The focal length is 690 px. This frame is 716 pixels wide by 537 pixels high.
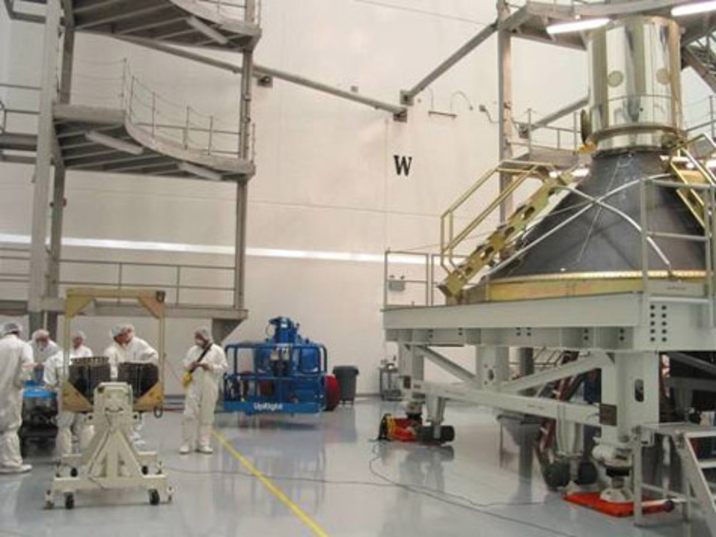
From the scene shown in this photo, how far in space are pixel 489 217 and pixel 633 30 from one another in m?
9.24

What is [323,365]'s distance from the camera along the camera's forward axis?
13.6 meters

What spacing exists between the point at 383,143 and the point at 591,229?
9.48 metres

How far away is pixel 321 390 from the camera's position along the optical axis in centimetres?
1127

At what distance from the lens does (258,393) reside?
36.7 feet

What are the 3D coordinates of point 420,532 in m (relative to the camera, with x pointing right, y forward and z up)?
(0.47, 5.22, -1.99)

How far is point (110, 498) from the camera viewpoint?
6.13 m

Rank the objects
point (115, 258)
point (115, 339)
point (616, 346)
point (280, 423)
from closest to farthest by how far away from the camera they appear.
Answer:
point (616, 346)
point (115, 339)
point (280, 423)
point (115, 258)

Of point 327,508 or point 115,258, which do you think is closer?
point 327,508

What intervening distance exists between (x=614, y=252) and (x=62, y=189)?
9669 millimetres

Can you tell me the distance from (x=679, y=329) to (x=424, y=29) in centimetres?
1280

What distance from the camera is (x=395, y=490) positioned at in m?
6.57

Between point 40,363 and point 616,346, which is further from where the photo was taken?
point 40,363

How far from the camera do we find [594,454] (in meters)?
5.84

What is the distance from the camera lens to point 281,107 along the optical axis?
50.1ft

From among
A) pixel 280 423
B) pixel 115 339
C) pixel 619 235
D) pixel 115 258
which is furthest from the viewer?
pixel 115 258

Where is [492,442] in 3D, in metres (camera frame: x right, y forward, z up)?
(1.87, 9.62, -2.42)

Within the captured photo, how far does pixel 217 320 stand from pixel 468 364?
6.59m

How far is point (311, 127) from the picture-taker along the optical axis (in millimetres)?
15484

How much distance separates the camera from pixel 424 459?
8172 millimetres

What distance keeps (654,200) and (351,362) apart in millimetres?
9167

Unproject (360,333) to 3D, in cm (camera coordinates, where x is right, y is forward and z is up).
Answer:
(5, 1537, -144)

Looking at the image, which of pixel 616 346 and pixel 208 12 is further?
pixel 208 12
